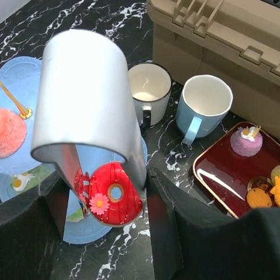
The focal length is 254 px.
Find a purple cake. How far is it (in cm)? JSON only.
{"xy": [245, 142], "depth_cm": 46.5}
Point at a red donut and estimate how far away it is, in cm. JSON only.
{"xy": [113, 192], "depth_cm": 26.2}
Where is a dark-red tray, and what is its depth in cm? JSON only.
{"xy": [223, 169], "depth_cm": 47.2}
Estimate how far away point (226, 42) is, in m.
0.370
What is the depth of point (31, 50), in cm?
61.7
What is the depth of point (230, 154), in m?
0.485
